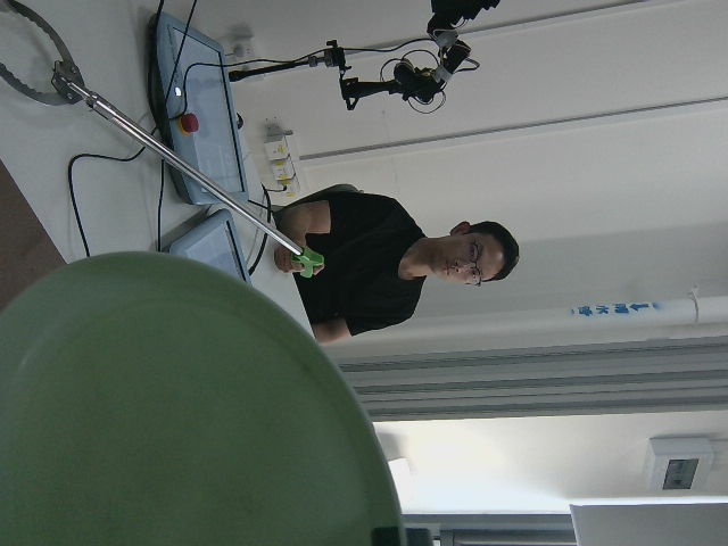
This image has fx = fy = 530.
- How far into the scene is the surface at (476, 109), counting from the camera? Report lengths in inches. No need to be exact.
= 92
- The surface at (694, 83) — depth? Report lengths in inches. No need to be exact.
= 85
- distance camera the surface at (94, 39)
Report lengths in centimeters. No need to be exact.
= 69
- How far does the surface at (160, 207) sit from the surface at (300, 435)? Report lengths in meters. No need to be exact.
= 0.71
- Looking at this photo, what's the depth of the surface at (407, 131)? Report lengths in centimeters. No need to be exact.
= 242
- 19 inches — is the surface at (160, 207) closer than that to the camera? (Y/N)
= N
